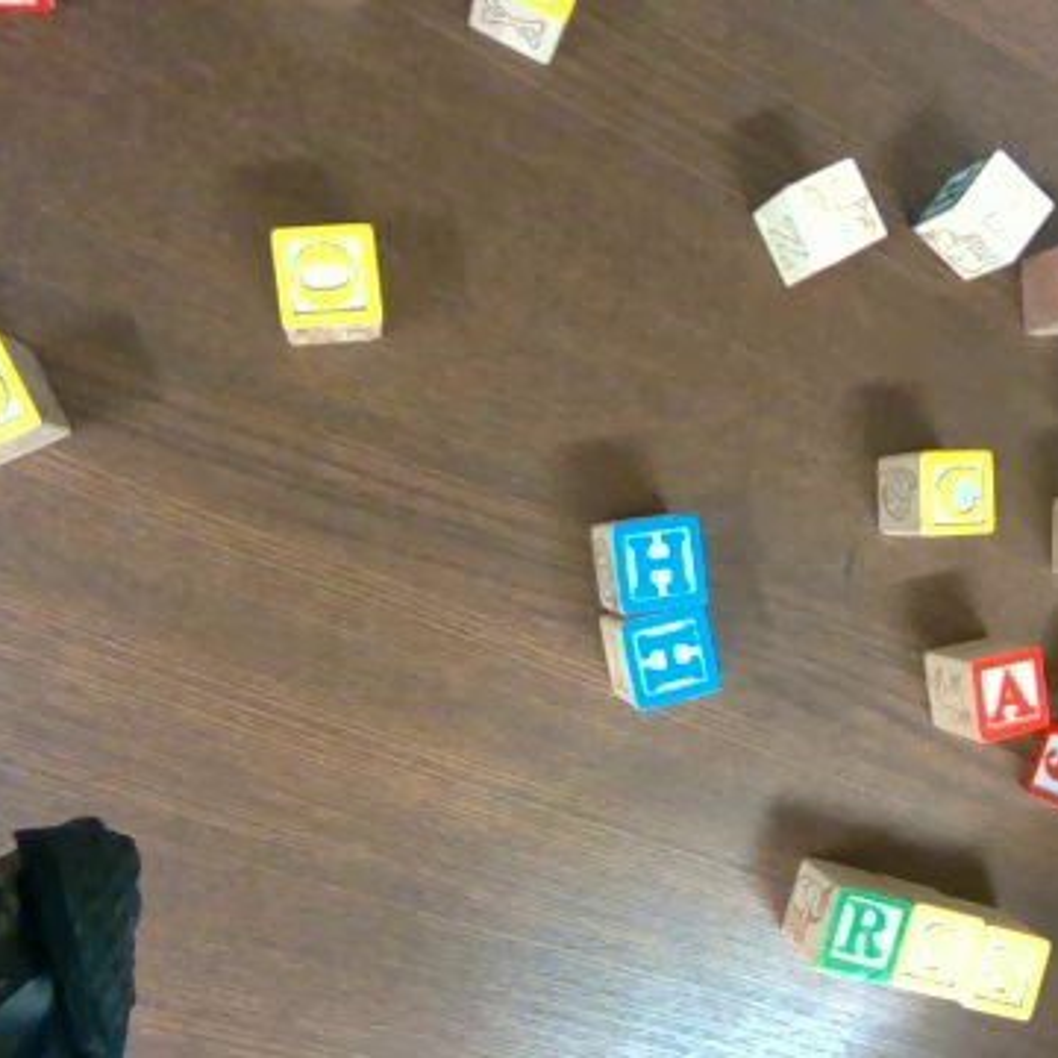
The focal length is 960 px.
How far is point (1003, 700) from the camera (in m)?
0.35
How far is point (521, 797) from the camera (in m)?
0.34
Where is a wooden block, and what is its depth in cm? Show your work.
Location: (327, 280)
Endpoints: (280, 289), (376, 278)
Apparent span = sqrt((376 - 280)^2 + (289 - 278)^2) = 97 px
True span ≈ 2.9 cm
Distance from the camera = focal length * true span / apparent span = 960 * 2.9 / 97 = 28.7 cm
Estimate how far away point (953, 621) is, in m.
0.38
